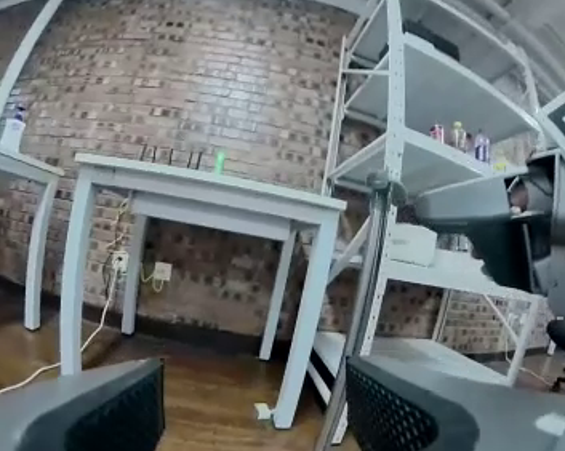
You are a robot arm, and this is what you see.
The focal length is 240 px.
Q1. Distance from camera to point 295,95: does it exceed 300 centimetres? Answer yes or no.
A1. no

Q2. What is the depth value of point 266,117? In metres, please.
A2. Maybe 1.271 metres.

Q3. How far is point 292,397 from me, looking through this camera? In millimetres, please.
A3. The camera is 643 millimetres from point 292,397.

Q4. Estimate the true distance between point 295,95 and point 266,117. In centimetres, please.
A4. Estimated: 22.8 centimetres.

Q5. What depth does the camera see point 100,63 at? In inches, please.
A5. Somewhere near 43.6 inches.

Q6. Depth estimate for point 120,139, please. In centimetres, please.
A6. Looks like 111.8 centimetres.

